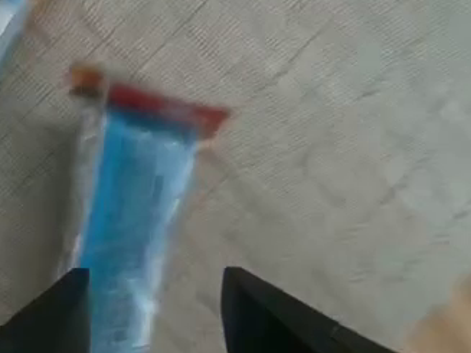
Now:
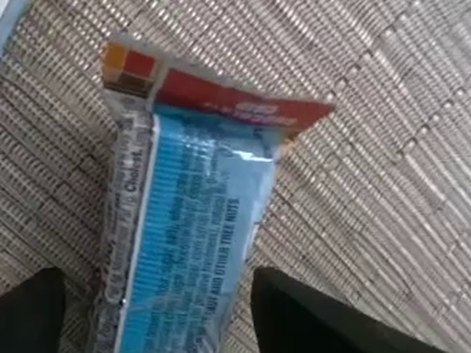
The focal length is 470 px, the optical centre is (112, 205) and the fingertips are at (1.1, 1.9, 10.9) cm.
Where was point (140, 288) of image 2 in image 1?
[88, 237]
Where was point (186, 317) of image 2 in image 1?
[125, 263]
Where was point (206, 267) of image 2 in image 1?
[140, 225]
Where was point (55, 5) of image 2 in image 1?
[39, 35]
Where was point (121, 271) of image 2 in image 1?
[77, 226]
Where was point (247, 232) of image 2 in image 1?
[170, 201]
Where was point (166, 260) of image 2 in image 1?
[110, 218]
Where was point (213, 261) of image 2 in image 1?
[145, 221]
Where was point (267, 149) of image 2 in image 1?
[186, 142]
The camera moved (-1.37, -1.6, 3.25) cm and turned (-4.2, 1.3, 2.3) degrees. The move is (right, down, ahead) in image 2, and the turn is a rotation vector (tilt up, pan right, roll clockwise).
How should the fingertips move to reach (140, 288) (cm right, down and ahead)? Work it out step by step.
In image 1: (88, 237)
Lens distortion: small
Corrected for the turn = (88, 237) rotated by (4.2, -1.3, -2.3) degrees = (78, 204)
Disparity in y = 204 − 288 = -84 px
Pixels from centre = 204 − 205 = -1 px
Depth = (focal length × move down − pixels from centre × move ahead) ÷ disparity = (470 × (-1.6) − (-1) × 3.25) ÷ (-84) = (-752 − (-3.25)) ÷ (-84) = -748.75 ÷ (-84) = 8.9 cm
Right of the camera = (x − centre x) × depth ÷ focal length = (140 − 112) × 8.9 ÷ 470 = 0.5 cm
Down from the camera = (y − centre y) × depth ÷ focal length = (288 − 205) × 8.9 ÷ 470 = 1.6 cm
Offset = (right, down, depth) − fingertips = (0.5, 1.6, 8.9) − (1.1, 1.9, 10.9) = (-0.6, -0.3, -2.0) cm
If I closed now, would that point be between the fingertips? yes
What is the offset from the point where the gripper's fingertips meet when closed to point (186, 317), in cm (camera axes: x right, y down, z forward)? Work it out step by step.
In image 1: (125, 263)
Lens distortion: small
Corrected for the turn = (125, 263) rotated by (4.2, -1.3, -2.3) degrees = (116, 228)
Disparity in y = 228 − 317 = -89 px
Pixels from centre = 228 − 205 = 23 px
Depth = (focal length × move down − pixels from centre × move ahead) ÷ disparity = (470 × (-1.6) − 23 × 3.25) ÷ (-89) = (-752 − 74.75) ÷ (-89) = -826.75 ÷ (-89) = 9.3 cm
Right of the camera = (x − centre x) × depth ÷ focal length = (186 − 112) × 9.3 ÷ 470 = 1.5 cm
Down from the camera = (y − centre y) × depth ÷ focal length = (317 − 205) × 9.3 ÷ 470 = 2.2 cm
Offset = (right, down, depth) − fingertips = (1.5, 2.2, 9.3) − (1.1, 1.9, 10.9) = (0.4, 0.3, -1.6) cm
If I closed now, would that point be between the fingertips? yes
